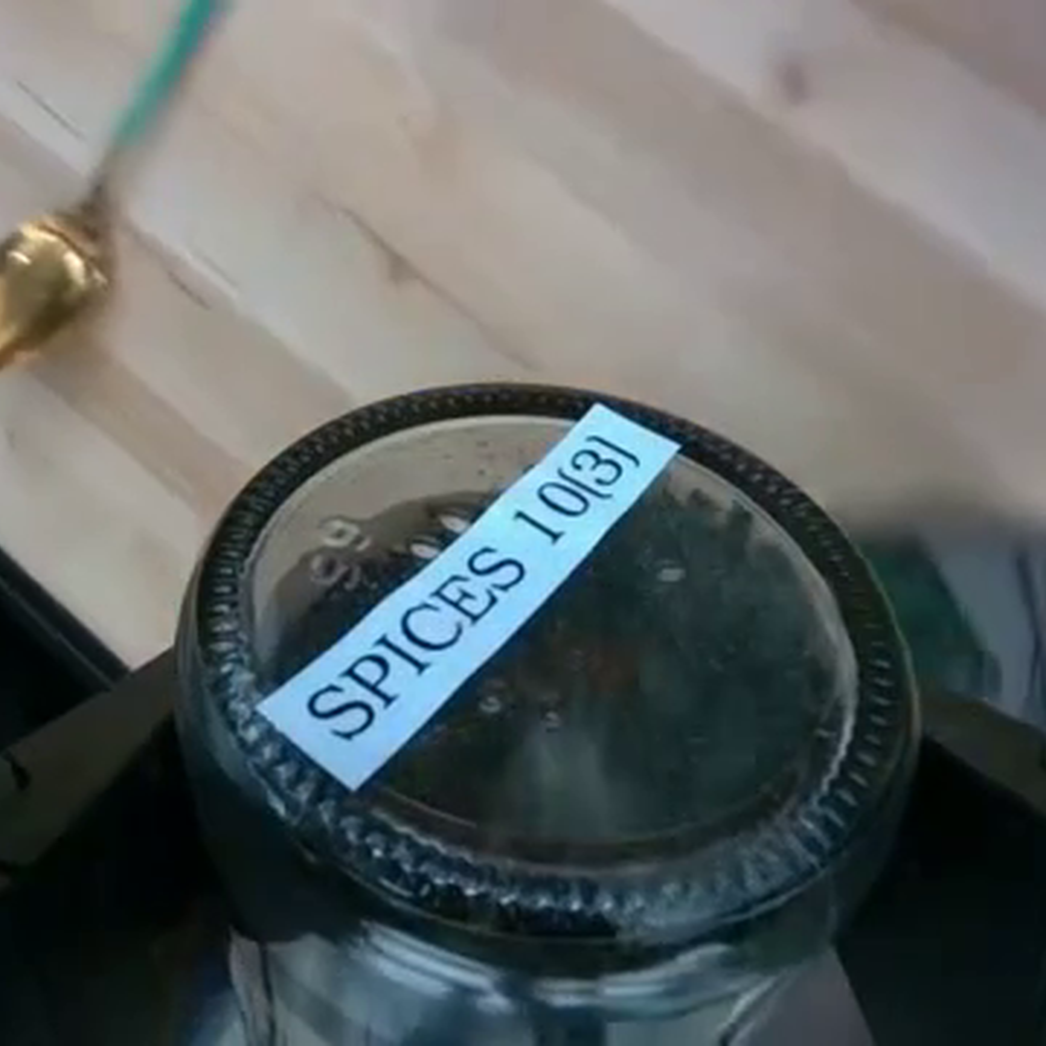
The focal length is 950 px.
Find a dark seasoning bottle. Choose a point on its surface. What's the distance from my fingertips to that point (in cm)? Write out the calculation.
Where the fingertips would meet: pixel (519, 681), depth ≈ 10.9 cm
Dark seasoning bottle: pixel (594, 861), depth ≈ 6.2 cm
Ahead = object depth - fingertip depth = 6.2 - 10.9 = -4.7 cm
Right of the fingertips ≈ 0.0 cm
Down from the fingertips ≈ 0.4 cm
Distance = sqrt(ahead^2 + right^2 + down^2) = sqrt((-4.7)^2 + 0.0^2 + 0.4^2) = 4.7 cm
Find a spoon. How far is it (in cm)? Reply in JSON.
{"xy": [45, 271], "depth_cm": 31.7}
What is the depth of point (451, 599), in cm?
7.5
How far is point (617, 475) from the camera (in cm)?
8.5
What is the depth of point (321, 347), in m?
0.31
